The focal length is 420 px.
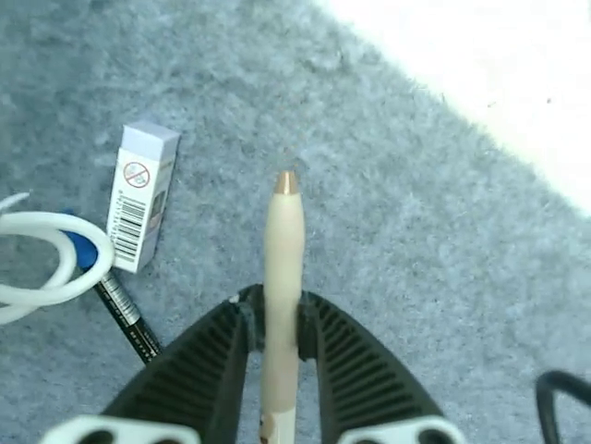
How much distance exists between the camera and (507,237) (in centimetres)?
17.7

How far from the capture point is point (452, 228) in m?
0.176

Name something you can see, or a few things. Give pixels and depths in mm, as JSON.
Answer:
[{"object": "cream pen", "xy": [283, 240], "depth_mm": 113}, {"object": "small white eraser box", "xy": [143, 198], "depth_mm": 158}, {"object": "blue-and-black pen", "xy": [121, 315], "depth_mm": 192}]

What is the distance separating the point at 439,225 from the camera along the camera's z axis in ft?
0.575

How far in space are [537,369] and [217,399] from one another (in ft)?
0.606

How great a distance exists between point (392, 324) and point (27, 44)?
188 mm

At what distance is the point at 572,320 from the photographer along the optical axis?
0.637 feet

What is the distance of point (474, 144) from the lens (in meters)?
0.160

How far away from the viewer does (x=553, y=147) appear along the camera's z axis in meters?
0.160

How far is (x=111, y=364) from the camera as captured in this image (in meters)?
0.217

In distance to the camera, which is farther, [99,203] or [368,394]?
[99,203]

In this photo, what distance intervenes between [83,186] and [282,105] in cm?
9.0

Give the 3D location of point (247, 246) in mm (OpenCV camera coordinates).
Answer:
(-26, 11, 183)

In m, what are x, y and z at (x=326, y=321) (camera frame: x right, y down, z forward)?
(0.006, 0.027, 0.115)

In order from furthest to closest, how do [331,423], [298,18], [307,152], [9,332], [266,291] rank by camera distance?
[9,332]
[307,152]
[298,18]
[266,291]
[331,423]

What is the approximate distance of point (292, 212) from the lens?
11.2cm

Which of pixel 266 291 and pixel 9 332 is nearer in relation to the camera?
pixel 266 291

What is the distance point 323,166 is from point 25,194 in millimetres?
126
